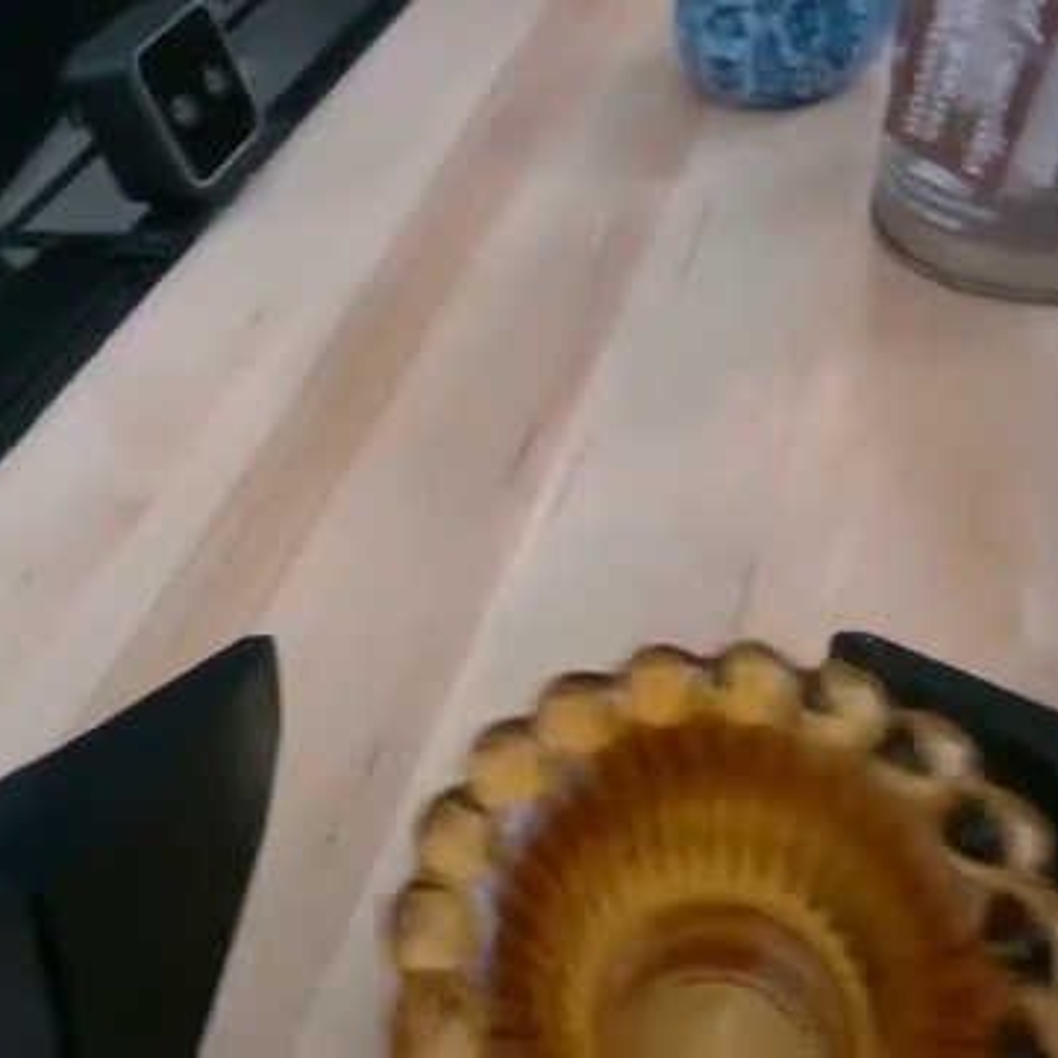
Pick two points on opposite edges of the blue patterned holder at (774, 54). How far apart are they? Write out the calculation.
Actual span ≈ 5.4 cm
Edges: (680, 54), (871, 54)
Span in pixels = 871 - 680 = 191 px
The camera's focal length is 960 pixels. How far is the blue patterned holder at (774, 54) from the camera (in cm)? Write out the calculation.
Distance = focal length × actual span / span in pixels = 960 × 5.4 / 191 = 27.1 cm
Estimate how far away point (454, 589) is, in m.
0.183
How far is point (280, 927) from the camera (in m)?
0.147
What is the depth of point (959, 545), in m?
0.168
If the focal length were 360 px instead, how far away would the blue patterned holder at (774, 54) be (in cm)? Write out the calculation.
Distance = focal length × actual span / span in pixels = 360 × 5.4 / 191 = 10.2 cm
